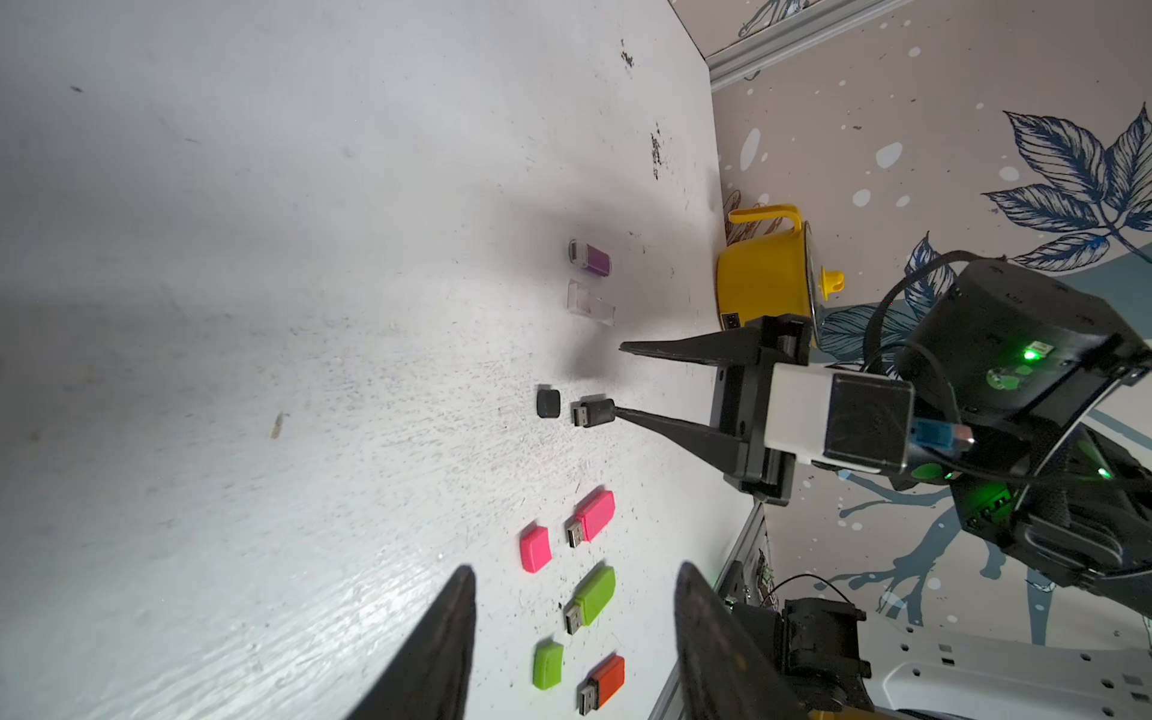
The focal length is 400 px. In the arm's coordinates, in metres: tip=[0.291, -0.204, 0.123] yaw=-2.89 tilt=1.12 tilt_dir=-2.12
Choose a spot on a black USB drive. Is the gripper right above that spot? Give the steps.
Black USB drive: pixel (595, 413)
Spot straight below the gripper: (339, 529)
Error right in the image ~ 0.169 m
Error up in the image ~ 0.051 m
Image right, in the arm's axes = (cos(yaw), sin(yaw)) = (cos(-2.89), sin(-2.89)) = (-0.969, -0.249)
Image up, in the arm's axes = (-sin(yaw), cos(yaw)) = (0.249, -0.969)
Move = error right * image right + error up * image up = 0.169 * (-0.969, -0.249) + 0.051 * (0.249, -0.969) = (-0.151, -0.091) m
Target = tip + move = (0.291, -0.204) + (-0.151, -0.091) = (0.140, -0.295) m
Distance to move = sqrt((-0.151)**2 + (-0.091)**2) = 0.176 m
Lined up (within 0.02 m)? 0.176 >= 0.02, so no
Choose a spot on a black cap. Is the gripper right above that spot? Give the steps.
Black cap: pixel (548, 402)
Spot straight below the gripper: (339, 529)
Error right in the image ~ 0.116 m
Error up in the image ~ 0.054 m
Image right, in the arm's axes = (cos(yaw), sin(yaw)) = (cos(-2.89), sin(-2.89)) = (-0.969, -0.249)
Image up, in the arm's axes = (-sin(yaw), cos(yaw)) = (0.249, -0.969)
Move = error right * image right + error up * image up = 0.116 * (-0.969, -0.249) + 0.054 * (0.249, -0.969) = (-0.099, -0.081) m
Target = tip + move = (0.291, -0.204) + (-0.099, -0.081) = (0.192, -0.285) m
Distance to move = sqrt((-0.099)**2 + (-0.081)**2) = 0.128 m
Lined up (within 0.02 m)? 0.128 >= 0.02, so no
